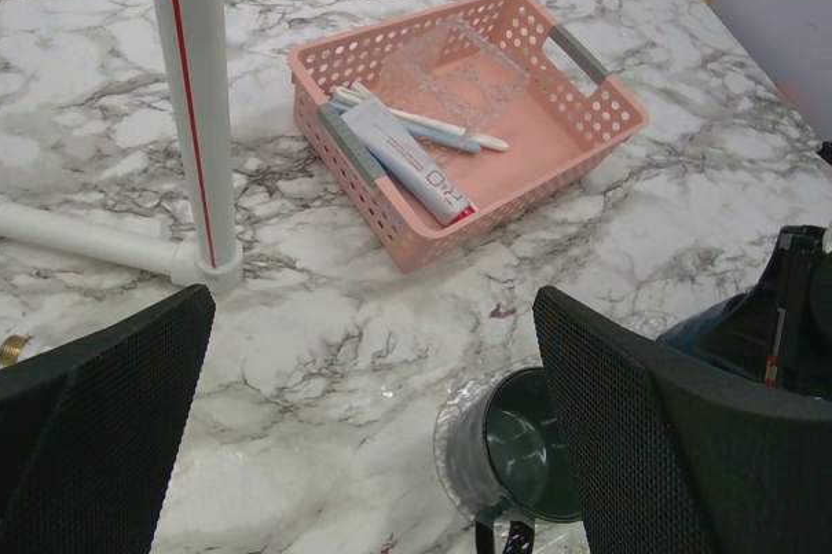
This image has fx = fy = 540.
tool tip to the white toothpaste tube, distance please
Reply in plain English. Distance from the fingertips to the white toothpaste tube: 37.3 centimetres.
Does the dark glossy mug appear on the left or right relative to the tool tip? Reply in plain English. To grasp the dark glossy mug, the jaws have to slide right.
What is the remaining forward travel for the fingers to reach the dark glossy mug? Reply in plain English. Moving straight along its axis, the tool tip reaches the level of the dark glossy mug after 4.1 centimetres.
